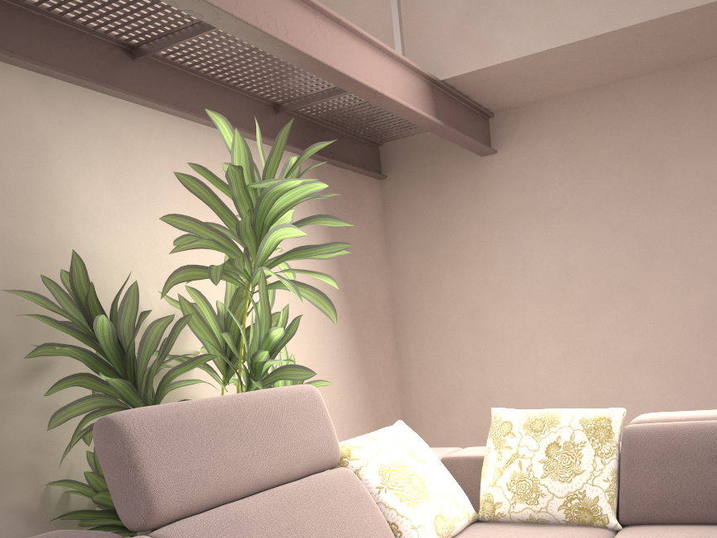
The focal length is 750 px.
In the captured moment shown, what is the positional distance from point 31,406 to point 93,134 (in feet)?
3.30

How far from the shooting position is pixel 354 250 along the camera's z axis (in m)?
4.32

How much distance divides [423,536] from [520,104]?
275 centimetres

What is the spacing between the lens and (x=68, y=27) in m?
2.86

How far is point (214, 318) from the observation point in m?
2.83

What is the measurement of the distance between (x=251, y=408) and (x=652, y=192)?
107 inches

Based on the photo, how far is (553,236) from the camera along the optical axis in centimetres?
413

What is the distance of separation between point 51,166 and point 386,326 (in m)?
2.27

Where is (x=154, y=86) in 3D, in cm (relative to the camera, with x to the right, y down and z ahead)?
(-77, -67, 317)

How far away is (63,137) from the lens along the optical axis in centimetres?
277

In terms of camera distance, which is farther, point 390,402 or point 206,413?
point 390,402

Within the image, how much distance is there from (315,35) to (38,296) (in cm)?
132

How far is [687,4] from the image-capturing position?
323 centimetres

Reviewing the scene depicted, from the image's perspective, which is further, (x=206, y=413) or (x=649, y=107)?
(x=649, y=107)

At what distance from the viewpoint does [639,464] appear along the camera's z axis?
2.31 metres

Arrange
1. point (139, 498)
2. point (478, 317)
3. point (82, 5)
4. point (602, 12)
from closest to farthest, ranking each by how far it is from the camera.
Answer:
point (139, 498), point (82, 5), point (602, 12), point (478, 317)

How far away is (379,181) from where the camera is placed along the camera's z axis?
4.69 meters

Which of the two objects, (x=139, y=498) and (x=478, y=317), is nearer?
(x=139, y=498)

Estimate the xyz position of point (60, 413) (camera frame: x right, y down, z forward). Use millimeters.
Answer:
(-920, 443, 2325)

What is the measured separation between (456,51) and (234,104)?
104 centimetres

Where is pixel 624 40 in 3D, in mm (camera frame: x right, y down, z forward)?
(1148, -957, 3482)

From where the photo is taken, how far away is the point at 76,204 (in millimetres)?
2747

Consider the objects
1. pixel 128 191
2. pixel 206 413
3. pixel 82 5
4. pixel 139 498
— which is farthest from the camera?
pixel 128 191
